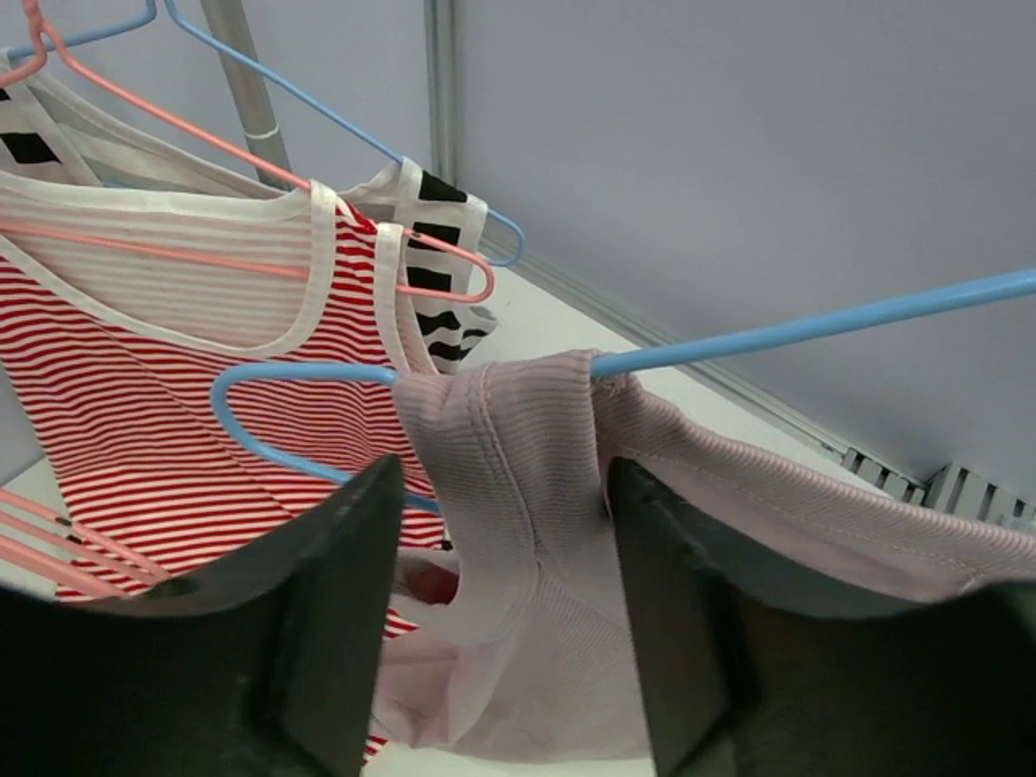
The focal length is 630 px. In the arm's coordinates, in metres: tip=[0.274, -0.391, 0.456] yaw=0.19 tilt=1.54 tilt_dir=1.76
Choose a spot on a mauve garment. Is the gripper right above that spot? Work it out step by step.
Mauve garment: pixel (509, 627)
Going straight down, the gripper lands at: (512, 476)
Offset right in the picture ≈ 0.003 m
Offset up in the picture ≈ -0.016 m
Picture right, in the arm's axes = (cos(yaw), sin(yaw)) = (cos(0.19), sin(0.19)) = (0.982, 0.189)
Picture up, in the arm's axes = (-sin(yaw), cos(yaw)) = (-0.189, 0.982)
Move = offset right × picture right + offset up × picture up = 0.003 × (0.982, 0.189) + (-0.016) × (-0.189, 0.982) = (0.006, -0.015) m
New position = tip + move = (0.274, -0.391) + (0.006, -0.015) = (0.280, -0.406) m
Distance to move = √(0.006² + (-0.015)²) = 0.016 m
Lined up (within 0.02 m)? 0.016 < 0.02, so yes
